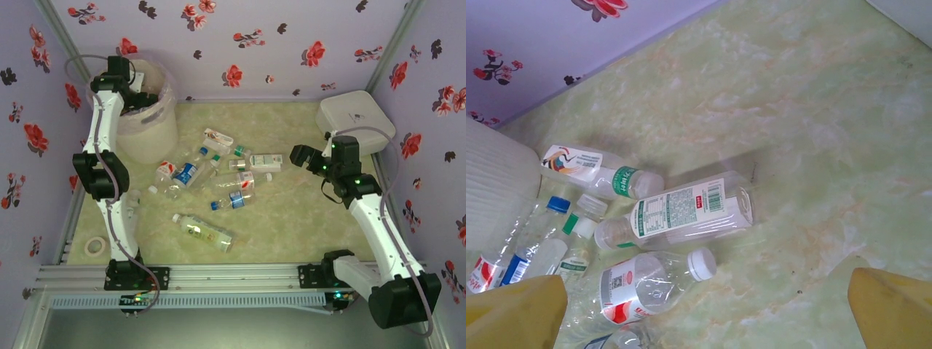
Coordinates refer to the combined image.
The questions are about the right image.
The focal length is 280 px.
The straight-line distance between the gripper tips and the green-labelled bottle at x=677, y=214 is 19.4 centimeters.
